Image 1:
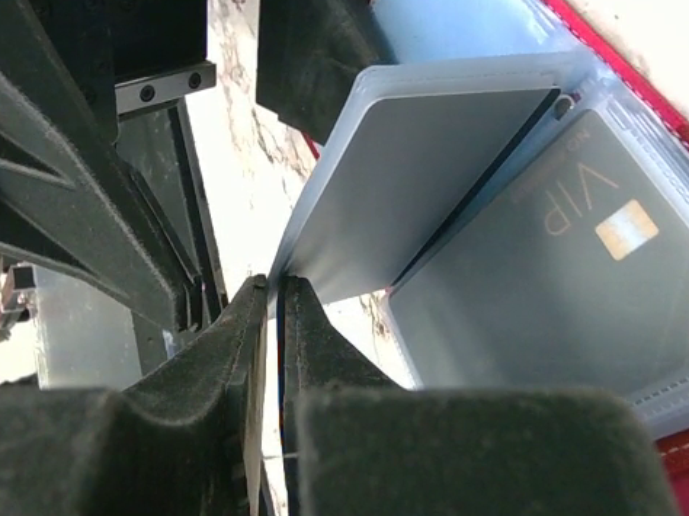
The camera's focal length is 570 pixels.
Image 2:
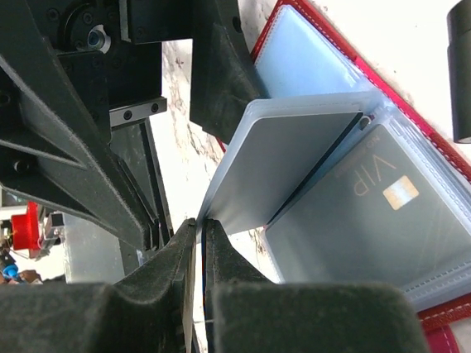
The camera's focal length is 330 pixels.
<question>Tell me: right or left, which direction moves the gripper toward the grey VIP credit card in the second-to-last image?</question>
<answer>right</answer>
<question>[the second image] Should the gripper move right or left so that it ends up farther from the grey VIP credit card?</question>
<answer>left</answer>
